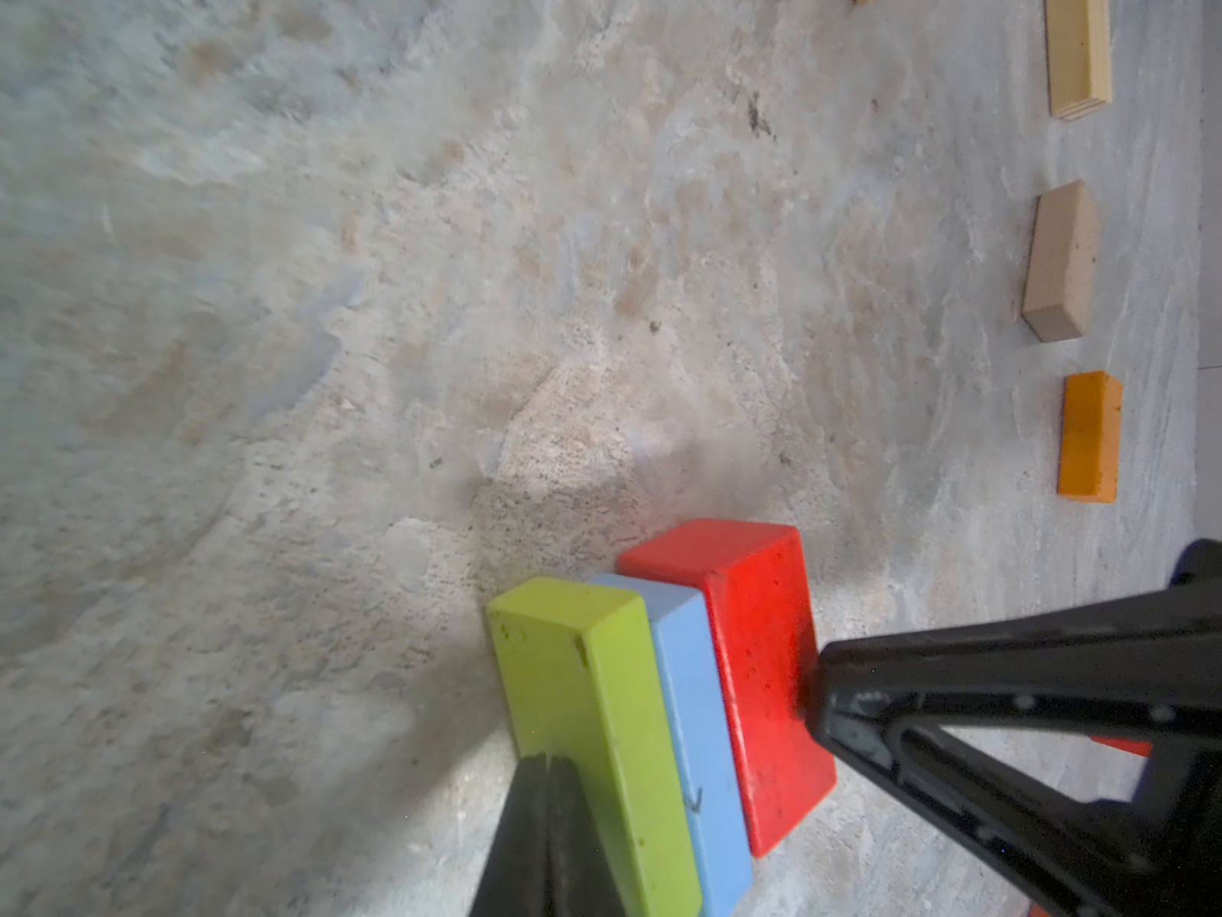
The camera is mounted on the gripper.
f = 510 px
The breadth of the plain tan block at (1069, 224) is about 3cm.
